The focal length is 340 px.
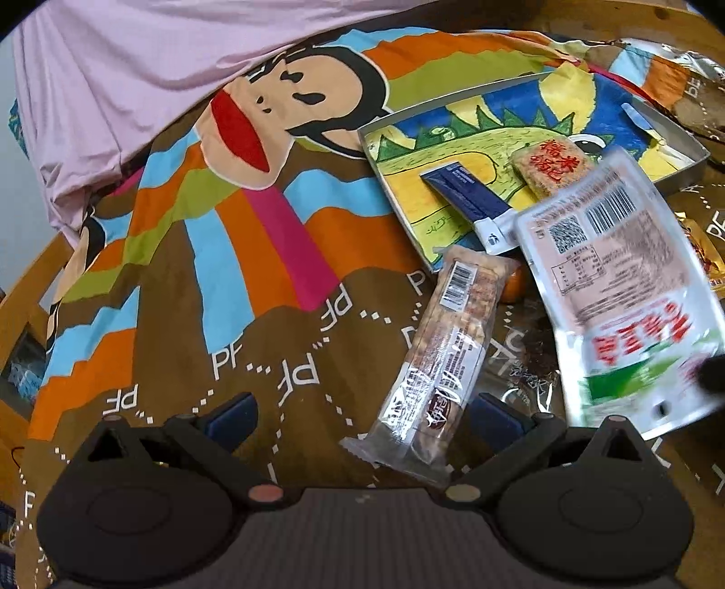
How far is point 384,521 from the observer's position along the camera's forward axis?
0.171 ft

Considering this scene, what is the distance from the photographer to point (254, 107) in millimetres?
395

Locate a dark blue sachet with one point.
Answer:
[466, 195]

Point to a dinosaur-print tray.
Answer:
(398, 181)

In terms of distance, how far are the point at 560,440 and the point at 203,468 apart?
0.094 m

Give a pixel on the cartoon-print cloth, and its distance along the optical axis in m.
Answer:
(227, 271), 0.297 m

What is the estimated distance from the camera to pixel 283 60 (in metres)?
0.415

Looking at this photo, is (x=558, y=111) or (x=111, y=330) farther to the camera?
(x=558, y=111)

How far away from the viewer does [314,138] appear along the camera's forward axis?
0.381m

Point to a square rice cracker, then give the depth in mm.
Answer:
(553,168), 253 mm

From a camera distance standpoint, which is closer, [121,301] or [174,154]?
[121,301]

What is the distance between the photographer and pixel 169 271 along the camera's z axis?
1.010 ft

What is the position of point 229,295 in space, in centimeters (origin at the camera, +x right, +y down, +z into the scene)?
(-11.5, -1.7, 27.1)

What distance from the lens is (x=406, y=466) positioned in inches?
5.95

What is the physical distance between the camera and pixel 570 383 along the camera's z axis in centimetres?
13.9

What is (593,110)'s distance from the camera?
11.95 inches

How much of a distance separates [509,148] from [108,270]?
0.528 metres

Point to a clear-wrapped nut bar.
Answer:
[443,358]

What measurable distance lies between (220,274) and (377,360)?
18.1 centimetres

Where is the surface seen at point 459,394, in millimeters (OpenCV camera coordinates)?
(47, 40, 162)

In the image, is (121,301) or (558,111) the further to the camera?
(558,111)

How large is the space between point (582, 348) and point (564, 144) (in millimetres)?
237

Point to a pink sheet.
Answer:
(135,67)
